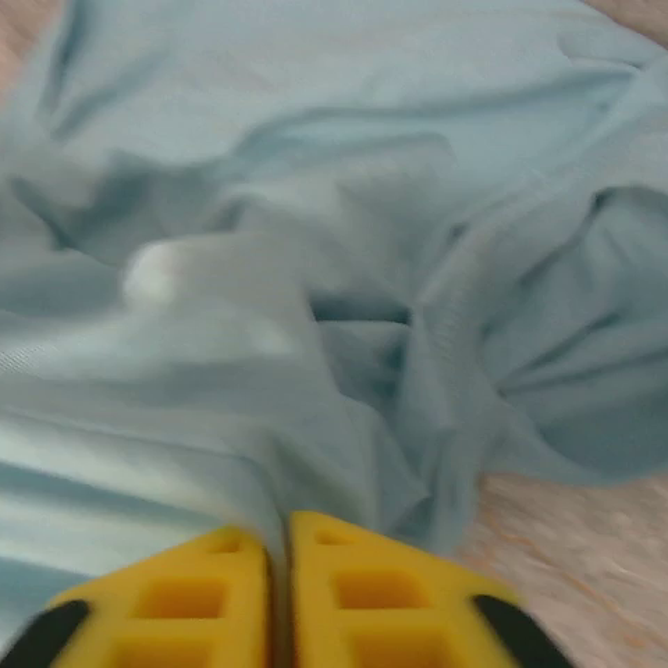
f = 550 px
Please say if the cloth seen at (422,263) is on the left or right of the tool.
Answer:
Right.
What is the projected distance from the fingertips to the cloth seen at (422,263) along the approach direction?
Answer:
Roughly 143 millimetres.
